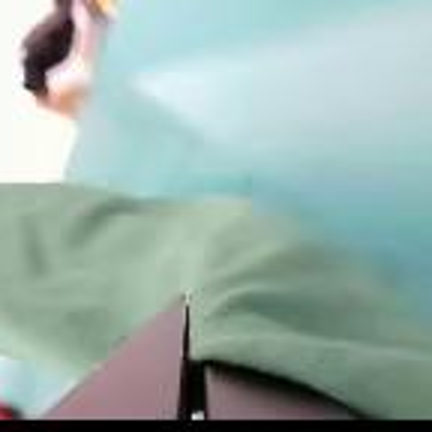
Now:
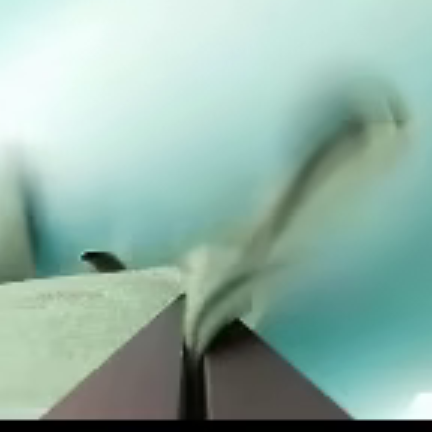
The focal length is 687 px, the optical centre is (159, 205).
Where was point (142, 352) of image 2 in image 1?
on the gripper
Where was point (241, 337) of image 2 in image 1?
on the gripper
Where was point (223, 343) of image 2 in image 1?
on the gripper
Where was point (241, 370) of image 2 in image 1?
on the gripper
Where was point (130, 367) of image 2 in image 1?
on the gripper
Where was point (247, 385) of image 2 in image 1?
on the gripper
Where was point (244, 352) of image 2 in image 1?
on the gripper
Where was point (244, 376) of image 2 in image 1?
on the gripper
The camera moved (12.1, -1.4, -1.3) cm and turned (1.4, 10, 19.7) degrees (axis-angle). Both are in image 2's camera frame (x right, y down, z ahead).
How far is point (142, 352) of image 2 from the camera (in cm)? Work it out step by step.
Same point in image 1: it moves with the camera, so can't triangulate
Depth ≈ 15.5 cm
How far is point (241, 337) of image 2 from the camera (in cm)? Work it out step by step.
Same point in image 1: it moves with the camera, so can't triangulate
Depth ≈ 16.3 cm
